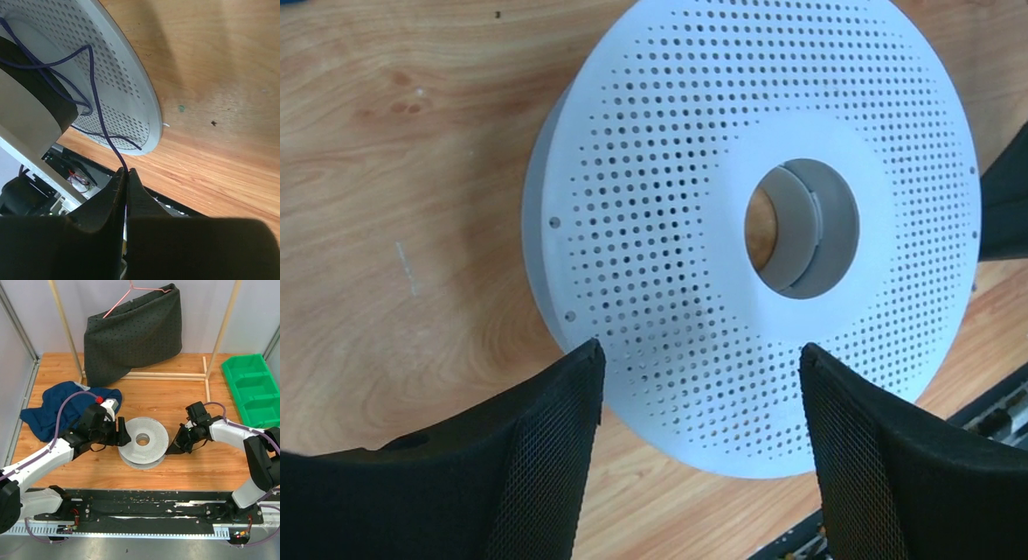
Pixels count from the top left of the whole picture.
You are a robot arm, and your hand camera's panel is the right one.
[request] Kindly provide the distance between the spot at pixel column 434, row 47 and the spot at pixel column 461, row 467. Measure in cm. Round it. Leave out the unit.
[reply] 19
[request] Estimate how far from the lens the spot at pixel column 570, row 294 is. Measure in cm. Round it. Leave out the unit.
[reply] 16
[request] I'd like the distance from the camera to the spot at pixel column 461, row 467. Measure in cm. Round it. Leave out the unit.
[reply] 6
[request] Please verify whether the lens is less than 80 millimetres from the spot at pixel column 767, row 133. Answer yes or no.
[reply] no
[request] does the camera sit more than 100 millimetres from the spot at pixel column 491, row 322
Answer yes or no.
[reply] yes
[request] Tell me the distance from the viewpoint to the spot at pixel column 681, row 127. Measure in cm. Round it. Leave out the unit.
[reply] 17
